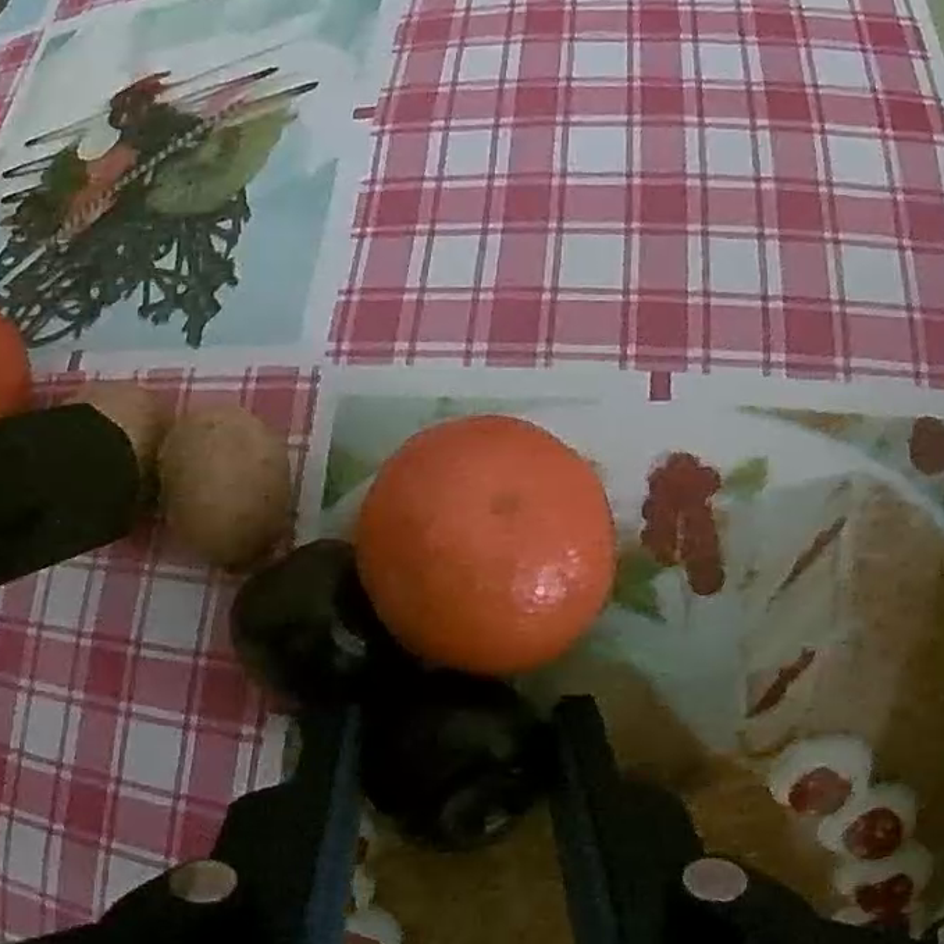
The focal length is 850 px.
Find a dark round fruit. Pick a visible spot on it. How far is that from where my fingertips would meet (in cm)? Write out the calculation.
Where the fingertips would meet: at (451, 737), depth: about 12.9 cm
Dark round fruit: at (452, 754), depth: about 11.1 cm
Forward = object depth - fingertip depth = 11.1 - 12.9 = -1.8 cm
Right of the fingertips: about 0.0 cm
Down from the fingertips: about -0.3 cm
Distance = sqrt(forward^2 + right^2 + down^2) = sqrt((-1.8)^2 + 0.0^2 + (-0.3)^2) = 1.8 cm
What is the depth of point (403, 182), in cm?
16.3
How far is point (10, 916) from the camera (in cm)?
13.9
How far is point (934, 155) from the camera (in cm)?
13.8
